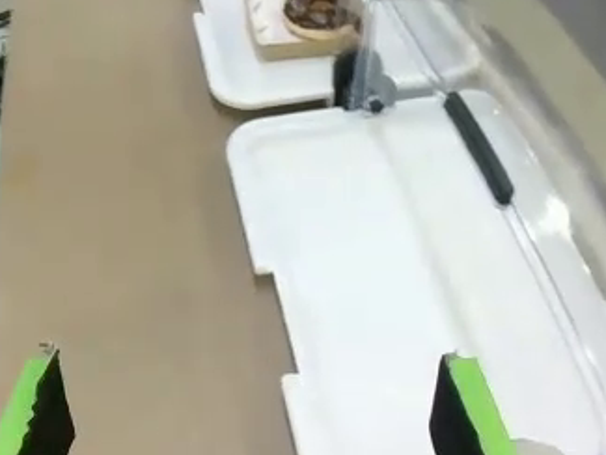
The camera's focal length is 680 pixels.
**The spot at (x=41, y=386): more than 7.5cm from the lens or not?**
yes

